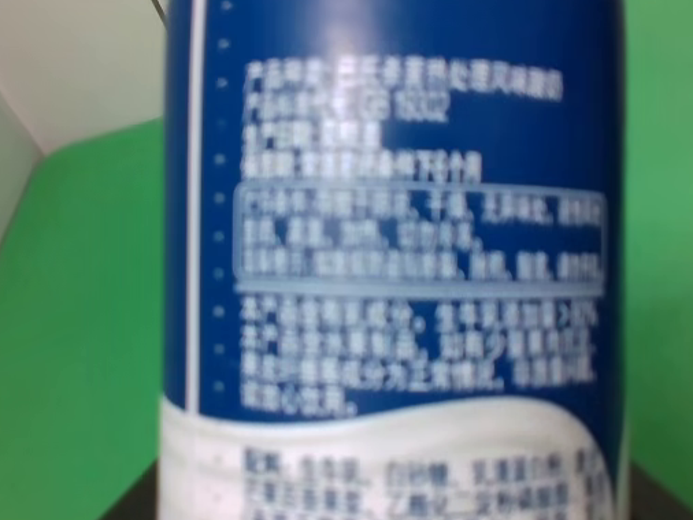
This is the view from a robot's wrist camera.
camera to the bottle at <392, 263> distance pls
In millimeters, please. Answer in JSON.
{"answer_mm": 71}
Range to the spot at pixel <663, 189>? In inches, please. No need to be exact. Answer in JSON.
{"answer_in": 16}
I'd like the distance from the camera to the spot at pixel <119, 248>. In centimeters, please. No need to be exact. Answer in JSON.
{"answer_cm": 54}
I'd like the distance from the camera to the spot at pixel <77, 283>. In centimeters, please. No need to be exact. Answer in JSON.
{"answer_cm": 53}
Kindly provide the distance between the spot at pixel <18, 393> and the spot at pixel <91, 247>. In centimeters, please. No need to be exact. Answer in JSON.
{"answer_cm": 12}
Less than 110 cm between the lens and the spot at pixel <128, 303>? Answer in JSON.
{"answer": true}
